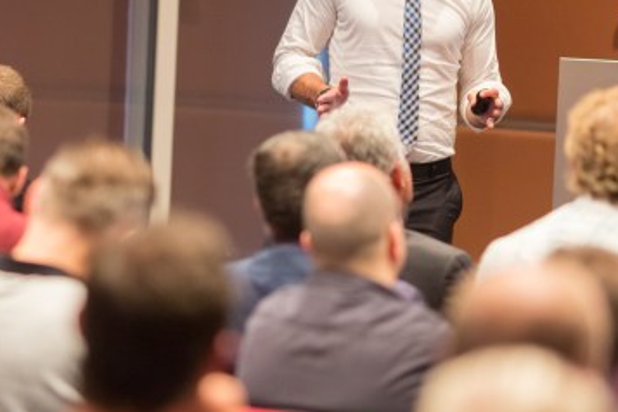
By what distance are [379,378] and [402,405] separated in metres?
0.06

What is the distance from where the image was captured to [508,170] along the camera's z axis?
12815 millimetres

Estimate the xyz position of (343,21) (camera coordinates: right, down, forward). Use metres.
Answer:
(0.11, -0.57, 10.82)

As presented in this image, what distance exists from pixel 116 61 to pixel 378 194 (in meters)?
7.36

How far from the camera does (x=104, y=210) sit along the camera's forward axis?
591 centimetres

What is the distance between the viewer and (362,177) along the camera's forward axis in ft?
19.6

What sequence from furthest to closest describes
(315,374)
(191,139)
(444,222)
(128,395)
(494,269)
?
1. (191,139)
2. (444,222)
3. (494,269)
4. (315,374)
5. (128,395)

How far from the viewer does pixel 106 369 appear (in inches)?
154

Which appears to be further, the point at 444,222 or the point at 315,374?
the point at 444,222

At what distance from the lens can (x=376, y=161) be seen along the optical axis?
7722 millimetres

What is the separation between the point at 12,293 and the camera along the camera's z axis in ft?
18.3

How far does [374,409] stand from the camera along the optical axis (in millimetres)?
5470

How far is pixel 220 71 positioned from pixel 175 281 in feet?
30.7

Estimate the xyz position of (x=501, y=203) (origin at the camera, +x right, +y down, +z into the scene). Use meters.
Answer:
(0.70, -0.01, 12.82)

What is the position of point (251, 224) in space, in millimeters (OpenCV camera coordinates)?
(-219, 70, 13405)

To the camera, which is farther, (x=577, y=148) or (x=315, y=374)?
(x=577, y=148)

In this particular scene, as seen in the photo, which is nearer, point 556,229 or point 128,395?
point 128,395

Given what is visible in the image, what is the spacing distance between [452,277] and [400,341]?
1.64 meters

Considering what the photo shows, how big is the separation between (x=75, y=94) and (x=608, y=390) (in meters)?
8.61

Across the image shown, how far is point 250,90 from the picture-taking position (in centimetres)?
1340

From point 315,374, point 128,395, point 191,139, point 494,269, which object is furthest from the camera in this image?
point 191,139

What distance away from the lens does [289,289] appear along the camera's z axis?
582 centimetres

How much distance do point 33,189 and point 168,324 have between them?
2.28 metres
